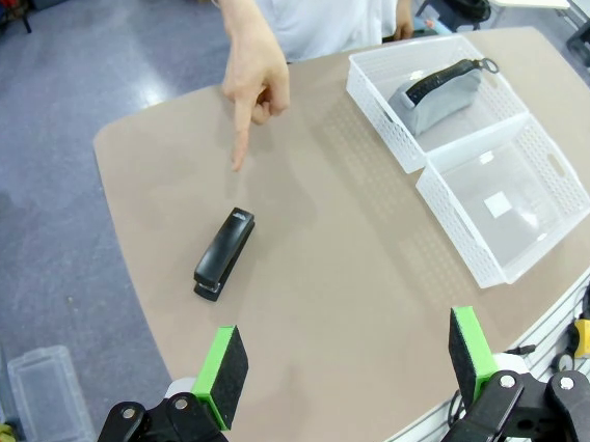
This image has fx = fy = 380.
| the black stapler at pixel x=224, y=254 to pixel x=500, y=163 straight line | 51.3 cm |
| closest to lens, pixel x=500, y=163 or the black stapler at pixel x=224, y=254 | the black stapler at pixel x=224, y=254 |
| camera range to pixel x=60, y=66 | 175.0 cm |
